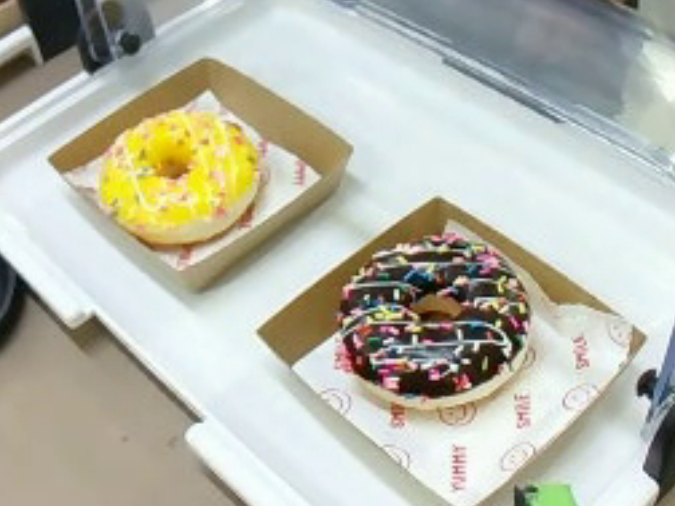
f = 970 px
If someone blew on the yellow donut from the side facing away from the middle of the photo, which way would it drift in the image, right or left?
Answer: Right.
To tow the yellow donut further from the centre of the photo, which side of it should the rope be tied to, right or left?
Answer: Left.
